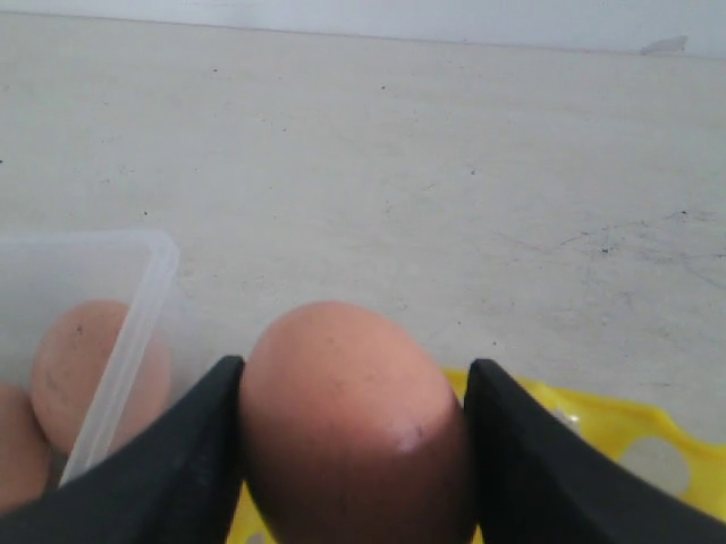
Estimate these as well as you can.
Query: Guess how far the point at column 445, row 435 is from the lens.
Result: 9.1 cm
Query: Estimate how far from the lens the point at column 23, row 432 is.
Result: 17.7 cm
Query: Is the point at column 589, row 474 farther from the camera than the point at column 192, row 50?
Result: no
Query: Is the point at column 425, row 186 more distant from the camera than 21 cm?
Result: yes
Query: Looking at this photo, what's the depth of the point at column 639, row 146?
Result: 26.5 cm
